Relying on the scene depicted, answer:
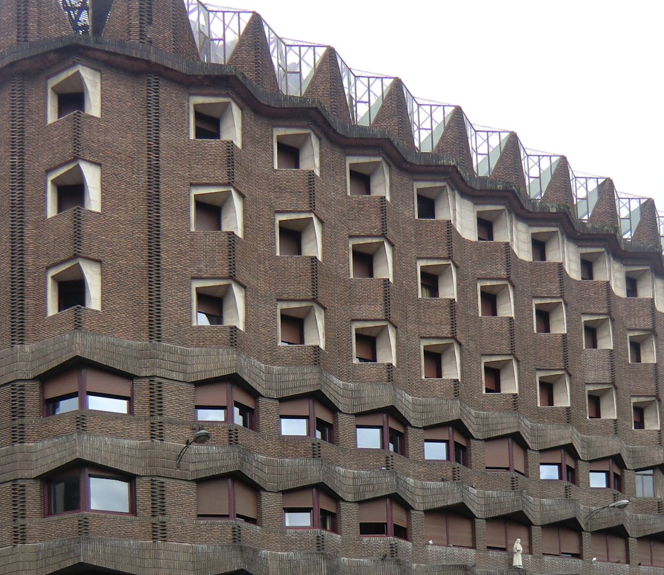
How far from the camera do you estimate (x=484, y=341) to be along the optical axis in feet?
192

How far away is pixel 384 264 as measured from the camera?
53.7 m

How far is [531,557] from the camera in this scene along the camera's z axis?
5723 cm

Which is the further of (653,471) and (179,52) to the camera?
(653,471)

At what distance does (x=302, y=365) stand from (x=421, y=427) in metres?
7.39

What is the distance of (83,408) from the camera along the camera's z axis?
42.8 meters

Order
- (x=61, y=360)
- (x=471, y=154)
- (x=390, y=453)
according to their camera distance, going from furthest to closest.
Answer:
(x=471, y=154), (x=390, y=453), (x=61, y=360)

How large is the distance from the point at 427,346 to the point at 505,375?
523 cm

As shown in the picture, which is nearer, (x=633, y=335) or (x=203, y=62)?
(x=203, y=62)

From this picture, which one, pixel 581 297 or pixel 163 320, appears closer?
pixel 163 320

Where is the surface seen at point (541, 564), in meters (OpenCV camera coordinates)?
(9.48, 12.50, 57.78)

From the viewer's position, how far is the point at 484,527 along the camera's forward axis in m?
55.3

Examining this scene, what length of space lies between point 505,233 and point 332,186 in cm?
1153

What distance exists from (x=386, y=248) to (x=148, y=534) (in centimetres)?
1717

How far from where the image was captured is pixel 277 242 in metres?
50.4

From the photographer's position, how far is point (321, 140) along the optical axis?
5293 centimetres

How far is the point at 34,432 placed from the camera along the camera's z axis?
43263 mm

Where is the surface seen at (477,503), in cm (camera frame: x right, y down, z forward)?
(621, 923, 5476)

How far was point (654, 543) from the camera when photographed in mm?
65889

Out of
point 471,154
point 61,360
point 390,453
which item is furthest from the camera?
point 471,154

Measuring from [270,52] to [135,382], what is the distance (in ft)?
52.3

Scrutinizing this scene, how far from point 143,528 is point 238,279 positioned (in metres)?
9.75

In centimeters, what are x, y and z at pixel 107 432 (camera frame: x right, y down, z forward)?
(-747, 481, 4270)
